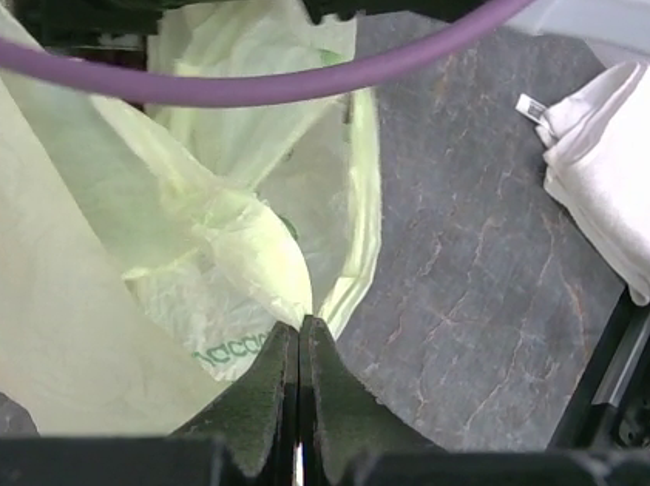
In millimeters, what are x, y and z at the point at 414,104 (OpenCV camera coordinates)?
(79, -123, 543)

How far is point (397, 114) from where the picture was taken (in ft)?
1.739

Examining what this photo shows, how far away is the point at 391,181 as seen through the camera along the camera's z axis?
0.504 m

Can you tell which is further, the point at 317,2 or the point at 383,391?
the point at 383,391

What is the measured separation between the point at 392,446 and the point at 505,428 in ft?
1.478

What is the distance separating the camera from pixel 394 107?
531 mm

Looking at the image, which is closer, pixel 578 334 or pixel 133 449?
pixel 133 449

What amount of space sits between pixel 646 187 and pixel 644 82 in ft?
0.378

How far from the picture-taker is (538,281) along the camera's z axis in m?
0.552

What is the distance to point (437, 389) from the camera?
467 millimetres

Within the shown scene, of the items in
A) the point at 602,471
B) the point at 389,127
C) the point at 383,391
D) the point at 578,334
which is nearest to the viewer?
the point at 602,471

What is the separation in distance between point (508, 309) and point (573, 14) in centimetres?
34.9

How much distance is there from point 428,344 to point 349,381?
38.3 centimetres

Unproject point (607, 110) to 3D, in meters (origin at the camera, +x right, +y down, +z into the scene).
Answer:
(0.280, -0.132, 0.608)

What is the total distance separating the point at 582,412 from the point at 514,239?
0.539 feet

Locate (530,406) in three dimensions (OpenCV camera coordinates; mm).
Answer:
(171, 137, 506)

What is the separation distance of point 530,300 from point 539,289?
1.7 centimetres

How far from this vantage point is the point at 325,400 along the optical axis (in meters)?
0.093

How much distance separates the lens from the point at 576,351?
551 millimetres

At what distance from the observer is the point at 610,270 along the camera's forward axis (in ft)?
1.986

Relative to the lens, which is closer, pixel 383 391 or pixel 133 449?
pixel 133 449

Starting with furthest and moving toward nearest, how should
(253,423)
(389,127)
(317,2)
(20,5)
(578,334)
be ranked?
(578,334) > (389,127) > (20,5) > (317,2) > (253,423)

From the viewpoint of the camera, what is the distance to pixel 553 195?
1.939ft
